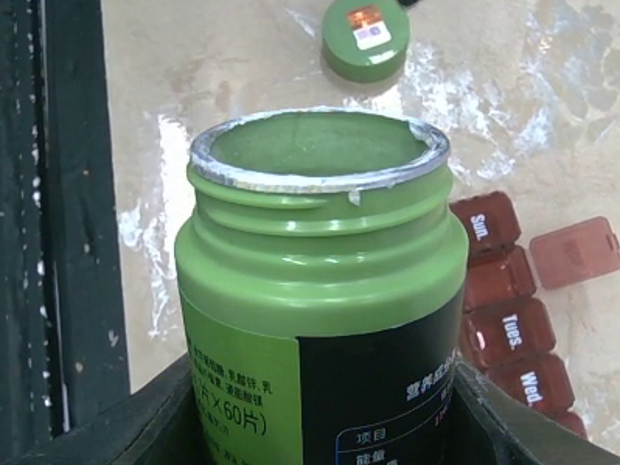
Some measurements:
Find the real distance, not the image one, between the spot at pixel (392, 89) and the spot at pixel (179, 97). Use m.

0.122 m

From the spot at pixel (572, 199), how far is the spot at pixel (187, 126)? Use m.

0.219 m

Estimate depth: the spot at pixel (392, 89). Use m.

0.357 m

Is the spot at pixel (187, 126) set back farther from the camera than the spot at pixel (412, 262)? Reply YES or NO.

YES

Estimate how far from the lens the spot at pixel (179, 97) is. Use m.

0.362 m

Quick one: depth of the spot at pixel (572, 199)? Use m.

0.333 m

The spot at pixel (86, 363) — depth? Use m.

0.321 m

